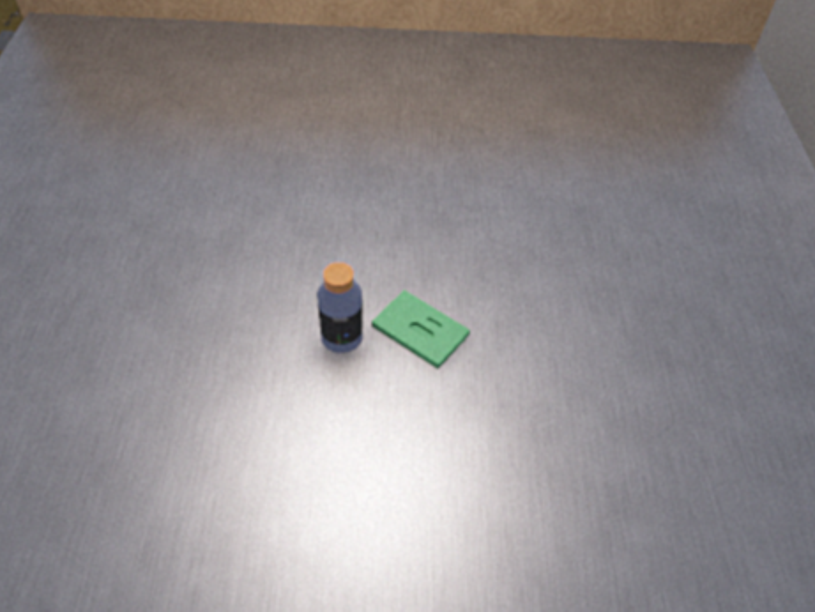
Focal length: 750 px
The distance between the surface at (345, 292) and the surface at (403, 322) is 10.1 cm.
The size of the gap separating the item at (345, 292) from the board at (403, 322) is 1.0 cm.
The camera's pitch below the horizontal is 51°.
